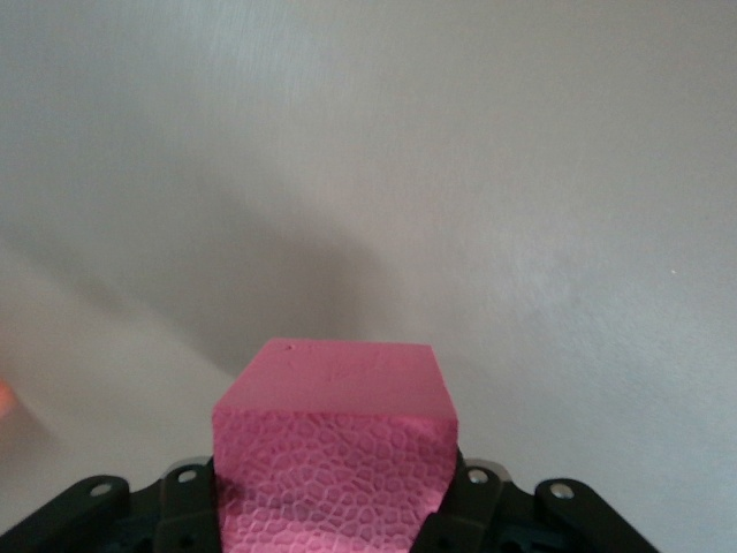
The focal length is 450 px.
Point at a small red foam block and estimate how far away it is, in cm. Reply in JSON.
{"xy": [336, 432], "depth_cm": 10.8}
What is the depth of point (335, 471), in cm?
11.0
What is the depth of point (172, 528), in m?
0.087
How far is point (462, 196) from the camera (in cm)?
20.4
